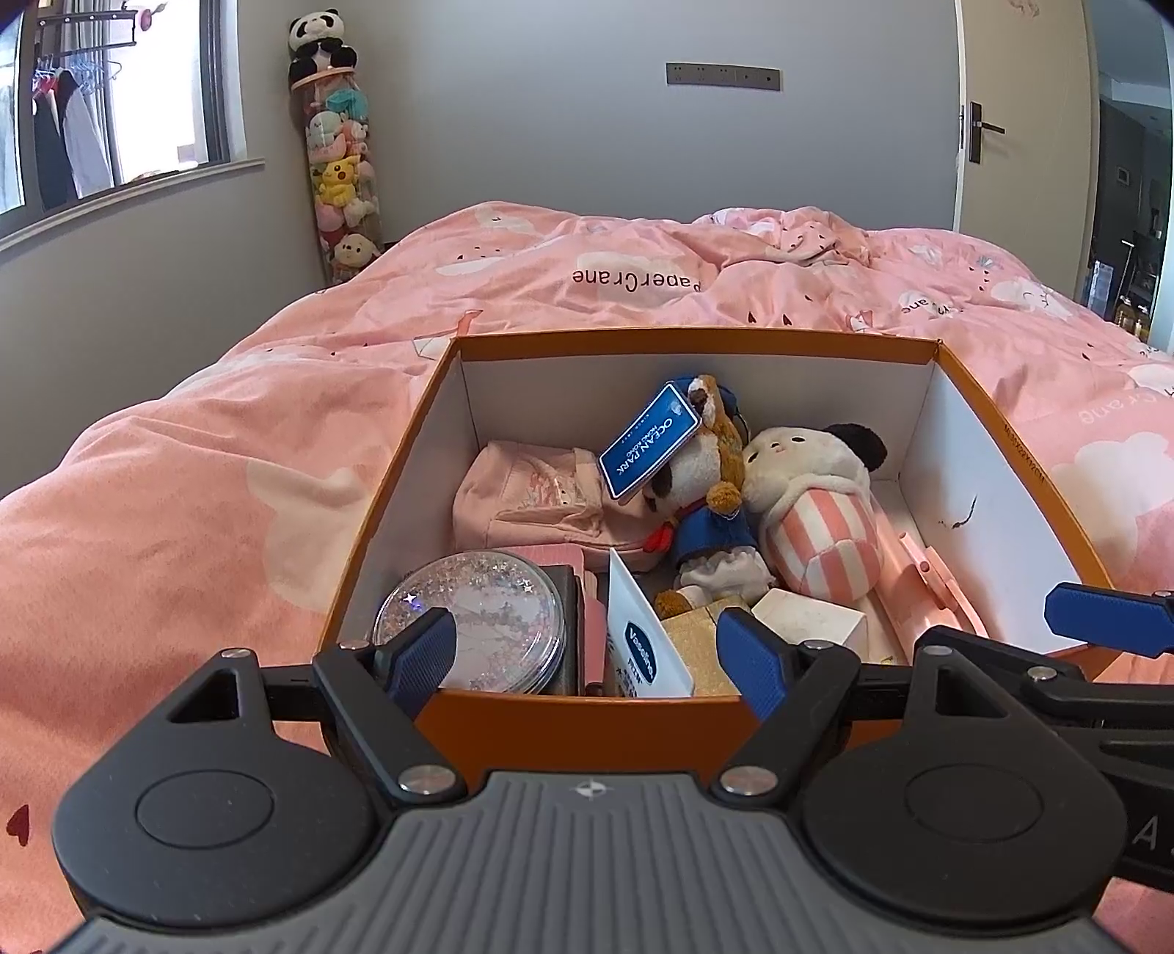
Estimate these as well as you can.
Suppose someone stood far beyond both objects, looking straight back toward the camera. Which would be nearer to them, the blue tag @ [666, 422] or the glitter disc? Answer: The blue tag.
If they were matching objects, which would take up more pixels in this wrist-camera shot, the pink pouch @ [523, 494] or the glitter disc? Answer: The glitter disc.
